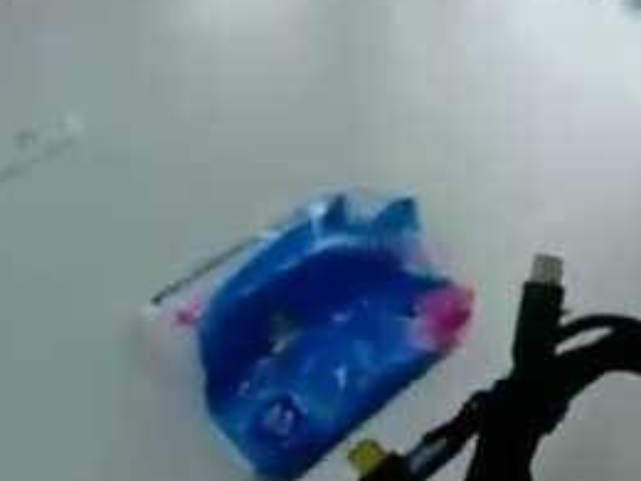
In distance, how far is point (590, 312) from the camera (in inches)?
10.01

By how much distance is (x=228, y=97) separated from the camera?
389 mm

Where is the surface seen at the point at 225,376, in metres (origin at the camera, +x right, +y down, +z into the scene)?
(-0.038, 0.050, 0.197)

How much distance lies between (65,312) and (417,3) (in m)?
0.52

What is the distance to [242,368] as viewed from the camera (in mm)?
205

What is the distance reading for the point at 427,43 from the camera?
496 millimetres

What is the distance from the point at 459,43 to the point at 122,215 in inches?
14.94

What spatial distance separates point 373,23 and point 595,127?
0.25 meters

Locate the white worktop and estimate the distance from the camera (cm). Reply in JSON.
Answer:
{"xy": [378, 77], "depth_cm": 42.7}

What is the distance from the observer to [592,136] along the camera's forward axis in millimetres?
395

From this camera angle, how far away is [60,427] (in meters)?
0.20

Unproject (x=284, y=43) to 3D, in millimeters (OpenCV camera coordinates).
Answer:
(-42, -182, 466)

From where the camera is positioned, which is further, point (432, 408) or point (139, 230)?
point (139, 230)

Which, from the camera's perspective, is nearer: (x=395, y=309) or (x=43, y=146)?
(x=395, y=309)

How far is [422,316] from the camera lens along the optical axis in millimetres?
235

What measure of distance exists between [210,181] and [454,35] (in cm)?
34.0

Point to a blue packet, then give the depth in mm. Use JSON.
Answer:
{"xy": [306, 326], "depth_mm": 227}

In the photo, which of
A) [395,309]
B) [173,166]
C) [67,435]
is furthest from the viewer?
[173,166]

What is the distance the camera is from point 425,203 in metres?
0.31
